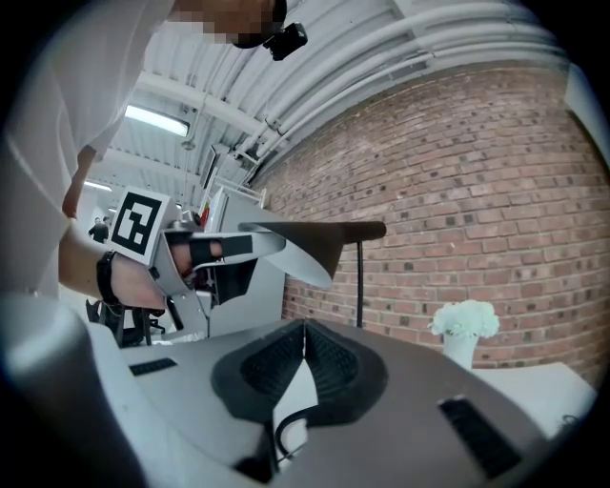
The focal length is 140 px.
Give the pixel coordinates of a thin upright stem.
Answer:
(360, 281)

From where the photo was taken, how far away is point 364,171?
0.80 meters

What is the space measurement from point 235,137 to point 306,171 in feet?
5.12

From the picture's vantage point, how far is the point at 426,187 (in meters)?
0.54

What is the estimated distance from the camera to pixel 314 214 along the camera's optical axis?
3.402 ft

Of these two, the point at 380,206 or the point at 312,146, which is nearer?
the point at 380,206

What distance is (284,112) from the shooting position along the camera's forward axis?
1.16 m

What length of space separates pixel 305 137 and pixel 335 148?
61.1cm

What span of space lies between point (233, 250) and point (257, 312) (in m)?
0.85

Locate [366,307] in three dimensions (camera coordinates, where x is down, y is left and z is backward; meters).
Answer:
(0.311, -0.297, -0.637)

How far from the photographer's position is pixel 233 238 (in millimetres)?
136

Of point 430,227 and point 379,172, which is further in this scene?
point 379,172

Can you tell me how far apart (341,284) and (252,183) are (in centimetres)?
228.7

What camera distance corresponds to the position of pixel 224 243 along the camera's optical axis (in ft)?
0.43

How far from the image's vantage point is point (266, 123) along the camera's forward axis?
1.22m

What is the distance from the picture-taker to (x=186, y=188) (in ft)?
10.00

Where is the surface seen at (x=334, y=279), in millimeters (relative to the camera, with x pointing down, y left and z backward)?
(209, -166, -805)

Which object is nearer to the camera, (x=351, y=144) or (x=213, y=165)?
(x=351, y=144)
